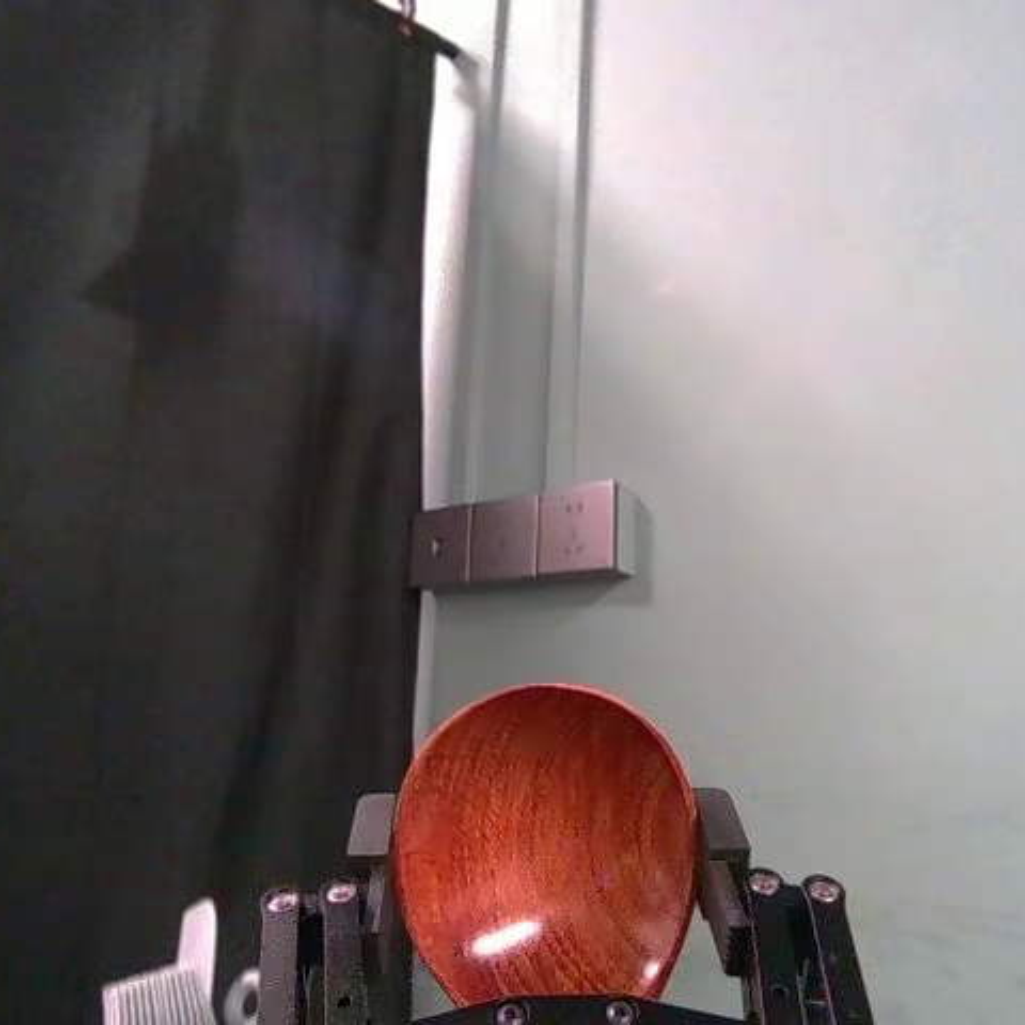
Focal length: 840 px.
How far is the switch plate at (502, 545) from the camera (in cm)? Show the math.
Physical size ≈ 8.4 cm
Edges: (502, 500), (502, 581)
Size in pixels = 581 - 500 = 81 px
Distance = focal length · physical size / size in pixels = 840 · 8.4 / 81 = 87.1 cm
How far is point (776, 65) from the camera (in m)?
0.84
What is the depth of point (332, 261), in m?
0.99
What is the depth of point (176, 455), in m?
0.85
